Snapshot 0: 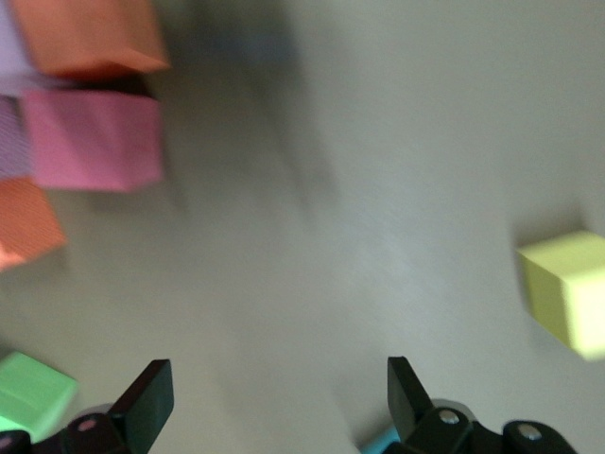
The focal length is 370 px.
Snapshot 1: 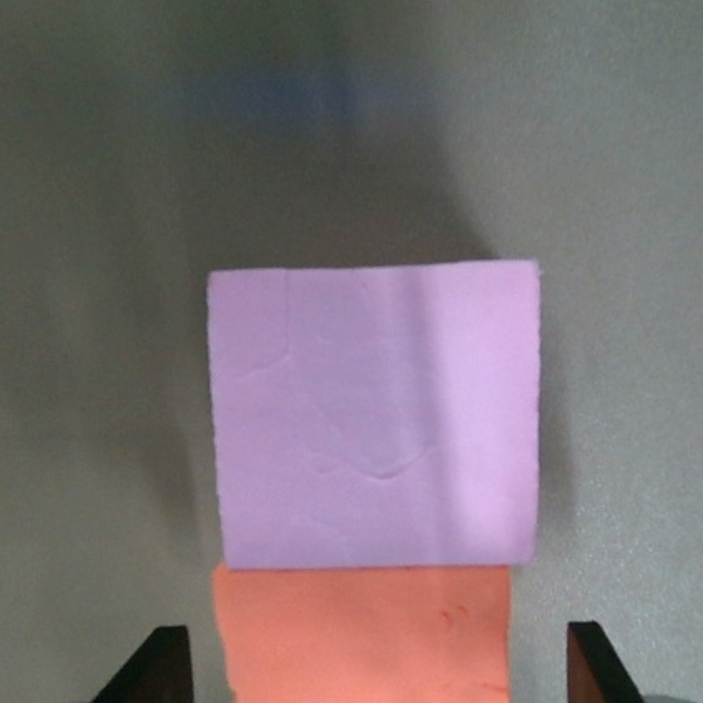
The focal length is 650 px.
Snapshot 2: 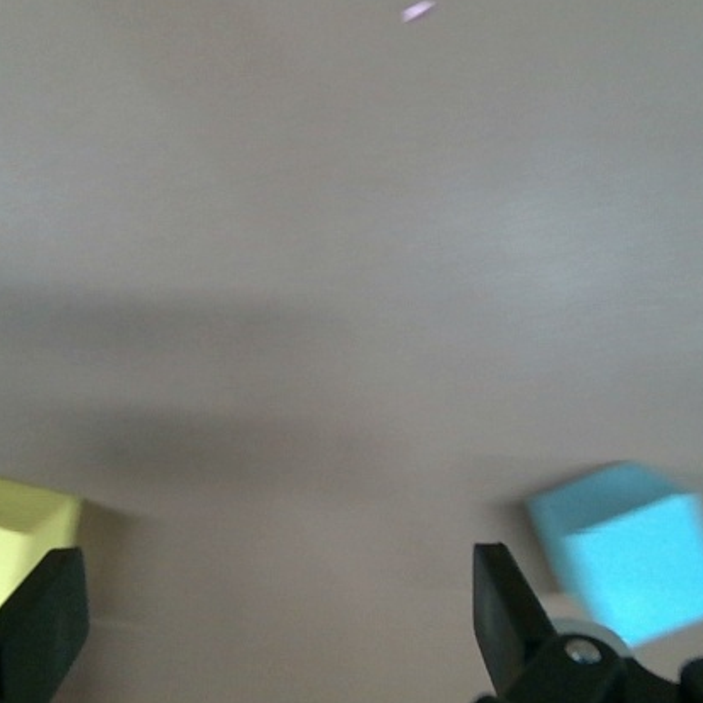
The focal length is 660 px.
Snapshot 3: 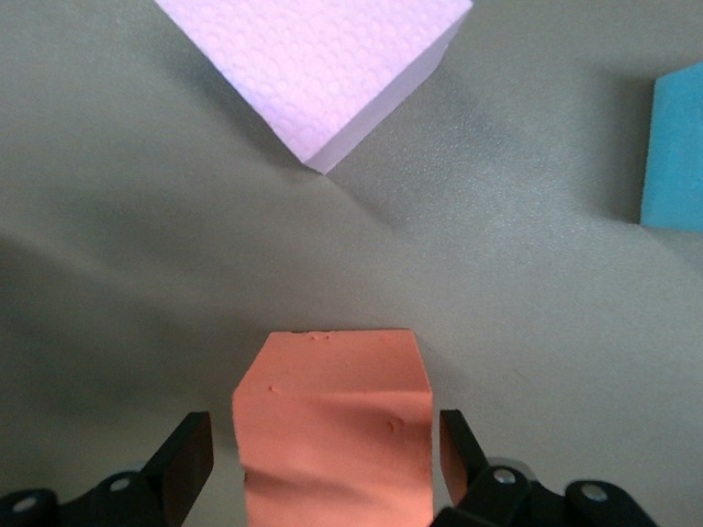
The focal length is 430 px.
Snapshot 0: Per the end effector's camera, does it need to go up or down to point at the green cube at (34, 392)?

Down

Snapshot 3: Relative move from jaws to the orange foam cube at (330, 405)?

Right: 4mm; up: 25mm; back: 41mm

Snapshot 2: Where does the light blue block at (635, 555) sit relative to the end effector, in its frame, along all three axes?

Right: 157mm; down: 69mm; forward: 131mm

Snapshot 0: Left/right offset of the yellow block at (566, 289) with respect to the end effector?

Right: 199mm

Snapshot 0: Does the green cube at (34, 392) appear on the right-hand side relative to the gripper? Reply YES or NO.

NO

